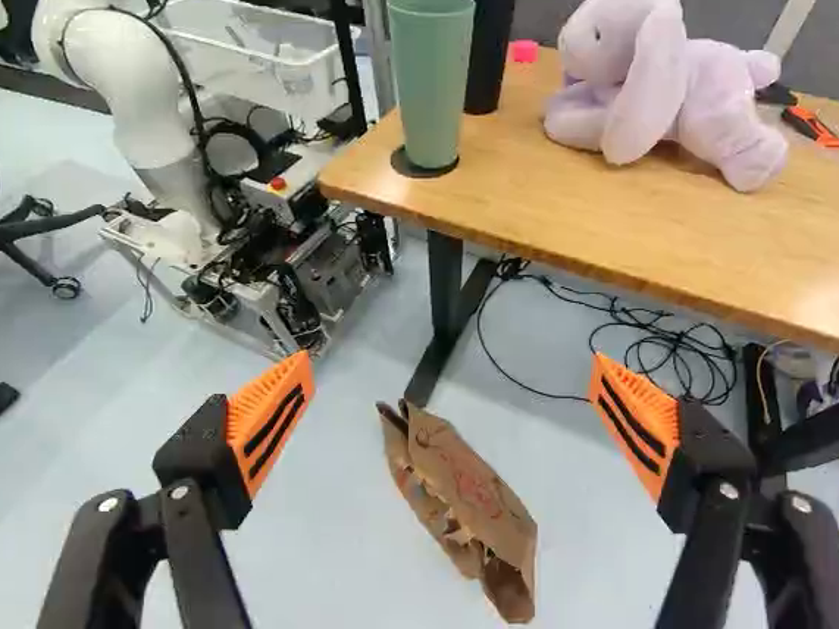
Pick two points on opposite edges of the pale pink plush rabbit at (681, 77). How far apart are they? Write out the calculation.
True size ≈ 22.5 cm
Edge pixels: (560, 52), (752, 93)
Size in pixels = √((752 - 560)² + (93 - 52)²) = 196 px
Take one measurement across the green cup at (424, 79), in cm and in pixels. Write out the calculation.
True size ≈ 7.5 cm
Edge pixels: (396, 76), (466, 84)
Size in pixels = √((466 - 396)² + (84 - 76)²) = 70 px
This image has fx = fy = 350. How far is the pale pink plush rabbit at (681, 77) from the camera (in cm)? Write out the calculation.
Distance = focal length × true size / size in pixels = 350 × 22.5 / 196 = 40.2 cm
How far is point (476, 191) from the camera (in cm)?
42.6
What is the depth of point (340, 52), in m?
0.665
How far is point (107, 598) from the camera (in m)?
0.081
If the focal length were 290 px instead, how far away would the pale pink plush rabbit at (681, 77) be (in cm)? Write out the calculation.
Distance = focal length × true size / size in pixels = 290 × 22.5 / 196 = 33.3 cm
